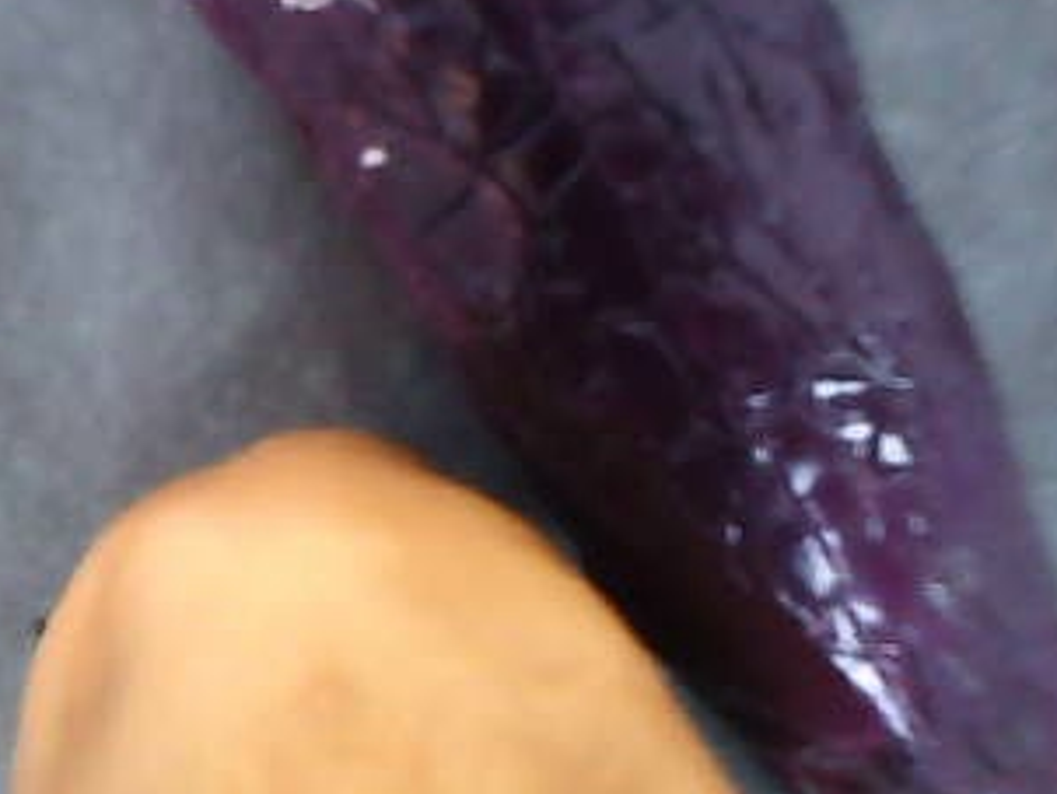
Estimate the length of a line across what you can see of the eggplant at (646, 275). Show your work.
Actual size ~ 4.2 cm
Opposite edges: (467, 375), (877, 147)
Apparent size = sqrt((877 - 467)**2 + (375 - 147)**2) = 469 px
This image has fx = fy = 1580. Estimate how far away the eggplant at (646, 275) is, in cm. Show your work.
Depth = focal length * actual size / apparent size = 1580 * 4.2 / 469 = 14.1 cm
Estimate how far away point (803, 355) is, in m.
0.138
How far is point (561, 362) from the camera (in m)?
0.140
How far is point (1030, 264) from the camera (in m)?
0.162
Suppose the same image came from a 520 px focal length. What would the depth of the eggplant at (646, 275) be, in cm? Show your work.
Depth = focal length * actual size / apparent size = 520 * 4.2 / 469 = 4.7 cm
